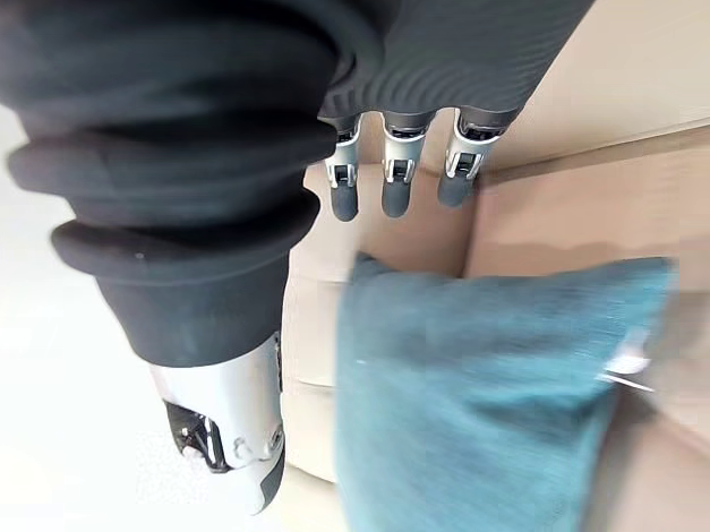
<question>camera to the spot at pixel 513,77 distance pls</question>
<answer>7.9 centimeters</answer>
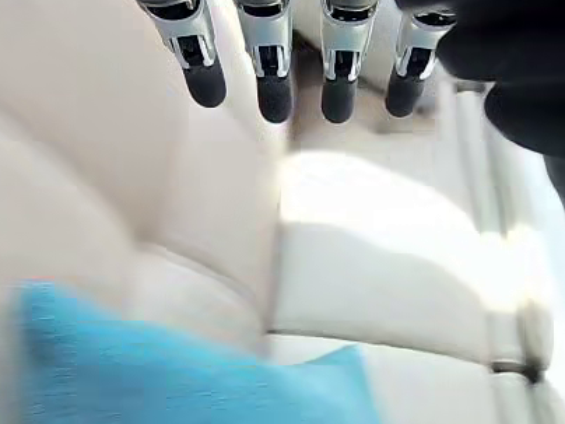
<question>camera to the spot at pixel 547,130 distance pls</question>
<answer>5.8 centimeters</answer>
